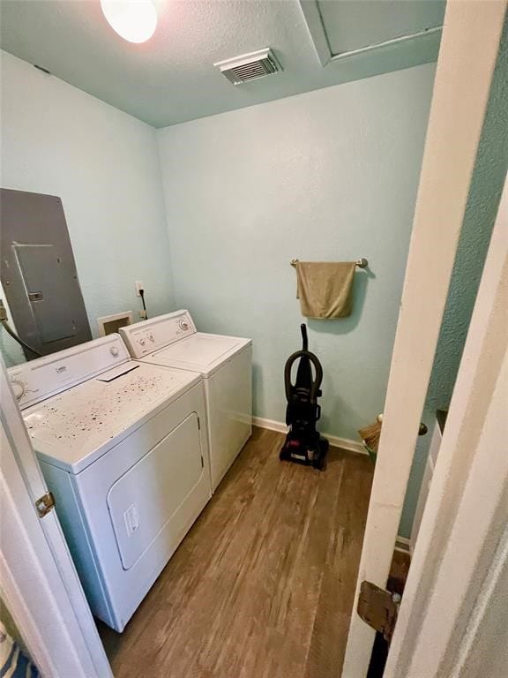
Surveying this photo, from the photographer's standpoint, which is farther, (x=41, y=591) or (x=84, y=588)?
(x=84, y=588)

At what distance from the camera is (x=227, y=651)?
1.14 meters

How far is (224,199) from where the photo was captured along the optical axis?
2.19 m

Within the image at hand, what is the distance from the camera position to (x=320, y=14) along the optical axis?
120cm

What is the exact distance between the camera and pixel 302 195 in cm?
196

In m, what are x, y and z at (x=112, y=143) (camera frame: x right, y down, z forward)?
(-0.98, -1.35, 1.91)

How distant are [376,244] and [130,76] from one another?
177 centimetres

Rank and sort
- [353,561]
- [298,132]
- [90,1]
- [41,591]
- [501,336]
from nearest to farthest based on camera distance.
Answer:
[501,336], [41,591], [90,1], [353,561], [298,132]

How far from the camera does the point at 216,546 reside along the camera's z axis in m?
1.55

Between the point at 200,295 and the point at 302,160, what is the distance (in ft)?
4.31

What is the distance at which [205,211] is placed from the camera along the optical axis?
89.6 inches

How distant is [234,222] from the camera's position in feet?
7.23

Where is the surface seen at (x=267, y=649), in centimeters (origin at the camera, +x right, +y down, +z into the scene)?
(6, 128, 115)

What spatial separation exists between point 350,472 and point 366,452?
282 mm

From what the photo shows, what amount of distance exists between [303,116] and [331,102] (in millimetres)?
178

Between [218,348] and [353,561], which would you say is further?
[218,348]

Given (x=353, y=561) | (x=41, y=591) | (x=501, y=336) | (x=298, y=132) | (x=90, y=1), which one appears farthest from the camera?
(x=298, y=132)

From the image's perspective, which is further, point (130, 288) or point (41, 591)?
point (130, 288)

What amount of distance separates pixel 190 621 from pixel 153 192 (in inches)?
107

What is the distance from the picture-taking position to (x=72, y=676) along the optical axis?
806mm

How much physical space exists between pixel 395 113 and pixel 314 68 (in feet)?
1.77

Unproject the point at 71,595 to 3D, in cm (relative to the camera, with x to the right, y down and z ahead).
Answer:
(-52, 74, 79)

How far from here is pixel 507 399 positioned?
32 centimetres
